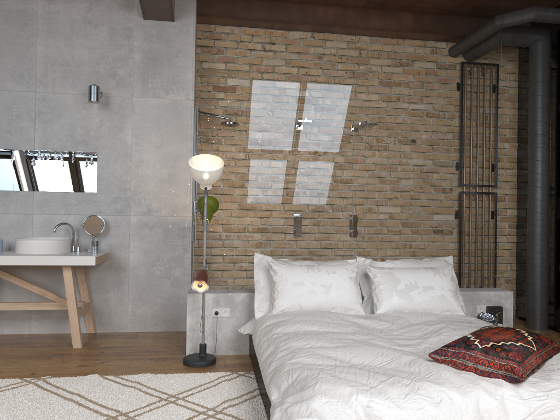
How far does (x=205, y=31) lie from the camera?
4.10 metres

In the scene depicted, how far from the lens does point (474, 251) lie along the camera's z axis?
175 inches

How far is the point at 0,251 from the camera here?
13.9 feet

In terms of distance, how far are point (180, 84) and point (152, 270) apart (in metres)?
1.81

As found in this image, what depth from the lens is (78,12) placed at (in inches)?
179

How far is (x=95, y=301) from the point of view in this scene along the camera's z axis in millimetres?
4549

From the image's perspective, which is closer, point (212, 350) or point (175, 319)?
point (212, 350)

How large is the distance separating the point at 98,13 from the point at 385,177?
3092 mm

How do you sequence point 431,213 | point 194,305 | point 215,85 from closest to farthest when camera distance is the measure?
point 194,305 < point 215,85 < point 431,213

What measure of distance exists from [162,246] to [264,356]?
2.09 meters

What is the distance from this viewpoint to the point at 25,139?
447 cm

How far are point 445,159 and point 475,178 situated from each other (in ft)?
1.09

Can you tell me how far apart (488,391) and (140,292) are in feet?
11.0

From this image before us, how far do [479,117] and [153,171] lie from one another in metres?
3.09

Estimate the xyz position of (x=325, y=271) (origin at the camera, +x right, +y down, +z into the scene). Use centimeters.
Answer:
(34, 47, 368)

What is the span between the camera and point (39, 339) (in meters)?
4.28

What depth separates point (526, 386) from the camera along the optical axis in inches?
84.8

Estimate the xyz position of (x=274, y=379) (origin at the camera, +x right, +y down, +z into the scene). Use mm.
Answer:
(-29, 845, 2423)

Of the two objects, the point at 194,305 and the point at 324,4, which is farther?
the point at 324,4

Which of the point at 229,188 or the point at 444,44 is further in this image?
the point at 444,44

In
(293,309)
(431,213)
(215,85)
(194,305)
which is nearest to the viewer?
(293,309)

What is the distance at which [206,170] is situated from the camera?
3.71 meters

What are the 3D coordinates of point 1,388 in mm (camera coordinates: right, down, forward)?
(-1749, 1123, 3050)
